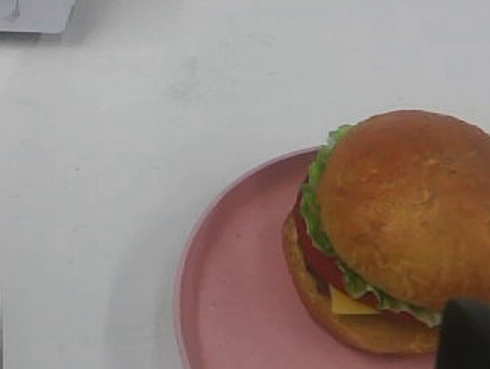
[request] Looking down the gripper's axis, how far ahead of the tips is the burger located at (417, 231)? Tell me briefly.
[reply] About 177 millimeters along the axis.
